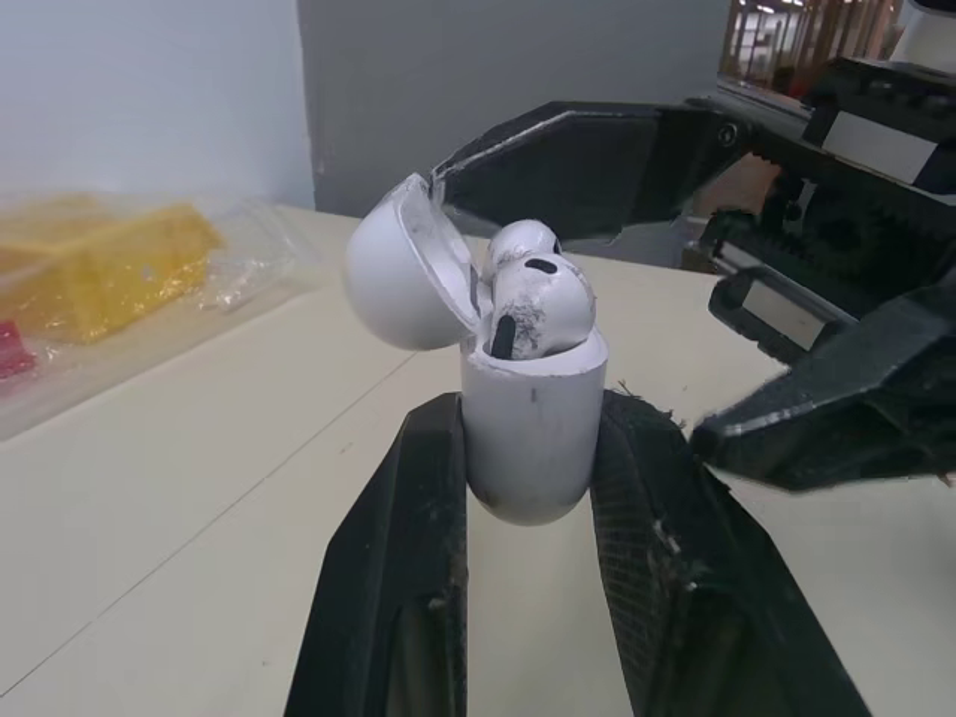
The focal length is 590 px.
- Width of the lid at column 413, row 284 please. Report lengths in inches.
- about 0.7 in
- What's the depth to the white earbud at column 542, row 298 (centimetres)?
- about 7.5 cm
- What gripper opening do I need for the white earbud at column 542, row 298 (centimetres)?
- about 1.4 cm
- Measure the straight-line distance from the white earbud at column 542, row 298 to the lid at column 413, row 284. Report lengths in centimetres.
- about 1.7 cm
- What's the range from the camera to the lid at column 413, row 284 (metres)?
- about 0.072 m
